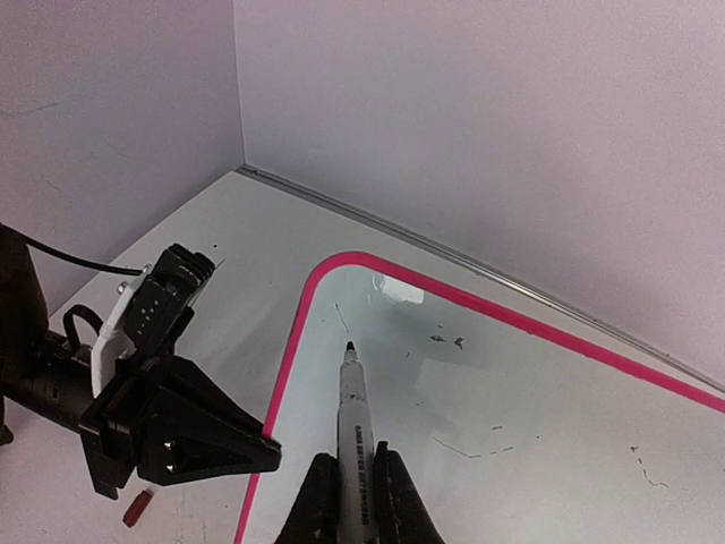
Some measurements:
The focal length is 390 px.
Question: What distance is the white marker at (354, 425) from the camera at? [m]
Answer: 0.103 meters.

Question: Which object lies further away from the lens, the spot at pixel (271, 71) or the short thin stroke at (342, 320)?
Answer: The spot at pixel (271, 71).

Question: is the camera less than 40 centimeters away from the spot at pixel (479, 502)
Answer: Yes.

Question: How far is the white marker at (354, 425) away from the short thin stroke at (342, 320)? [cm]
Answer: 9.1 centimeters.

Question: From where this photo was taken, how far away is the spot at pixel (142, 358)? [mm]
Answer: 202 millimeters.

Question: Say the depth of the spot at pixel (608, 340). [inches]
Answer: 19.2 inches.

